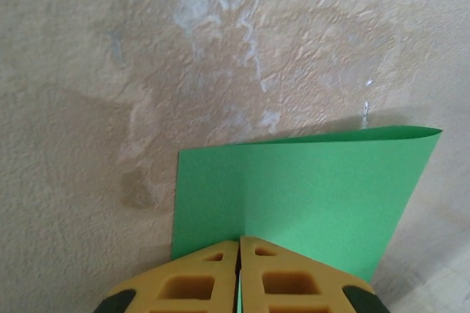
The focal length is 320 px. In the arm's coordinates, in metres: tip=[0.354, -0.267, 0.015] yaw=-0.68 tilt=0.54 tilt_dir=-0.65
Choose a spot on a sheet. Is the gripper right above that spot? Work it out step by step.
Sheet: at (302, 195)
Spot straight below the gripper: (236, 250)
Gap right in the image ≈ 0.021 m
Gap up in the image ≈ 0.014 m
Image right, in the arm's axes = (cos(yaw), sin(yaw)) = (cos(-0.68), sin(-0.68)) = (0.778, -0.629)
Image up, in the arm's axes = (-sin(yaw), cos(yaw)) = (0.629, 0.778)
Move = gap right * image right + gap up * image up = 0.021 * (0.778, -0.629) + 0.014 * (0.629, 0.778) = (0.025, -0.002) m
New position = tip + move = (0.354, -0.267) + (0.025, -0.002) = (0.379, -0.269) m
Length of the move = sqrt(0.025^2 + (-0.002)^2) = 0.025 m
Lined up (within 0.02 m)? 0.025 >= 0.02, so no
